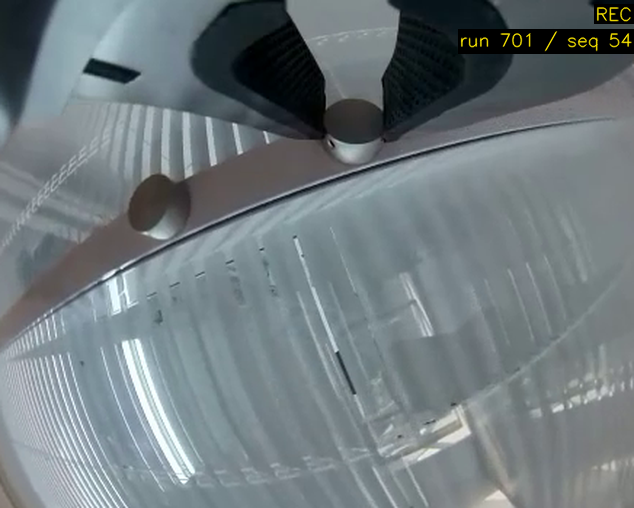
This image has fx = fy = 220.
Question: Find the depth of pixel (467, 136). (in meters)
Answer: The camera depth at pixel (467, 136) is 0.094 meters.

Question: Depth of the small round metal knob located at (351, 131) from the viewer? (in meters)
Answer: The image puts the small round metal knob located at (351, 131) at a depth of 0.090 meters.

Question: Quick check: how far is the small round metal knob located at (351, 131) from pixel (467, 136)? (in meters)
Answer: The actual distance between the small round metal knob located at (351, 131) and pixel (467, 136) is close to 0.068 meters.

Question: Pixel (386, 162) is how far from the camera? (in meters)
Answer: The camera is separated from pixel (386, 162) by 0.101 meters.

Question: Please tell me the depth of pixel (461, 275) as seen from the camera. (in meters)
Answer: Pixel (461, 275) is at a depth of 0.106 meters.

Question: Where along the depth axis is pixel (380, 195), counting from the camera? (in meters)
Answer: Measured from the camera, pixel (380, 195) is 0.116 meters away.

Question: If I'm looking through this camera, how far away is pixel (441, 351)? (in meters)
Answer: Pixel (441, 351) appears at a camera distance of 0.104 meters.

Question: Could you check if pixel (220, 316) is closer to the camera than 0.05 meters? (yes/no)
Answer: No

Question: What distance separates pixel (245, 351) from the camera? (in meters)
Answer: Pixel (245, 351) has a depth from the camera of 0.122 meters.

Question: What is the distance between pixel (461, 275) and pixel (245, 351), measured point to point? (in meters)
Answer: The estimated distance from pixel (245, 351) to pixel (461, 275) is 0.131 meters.

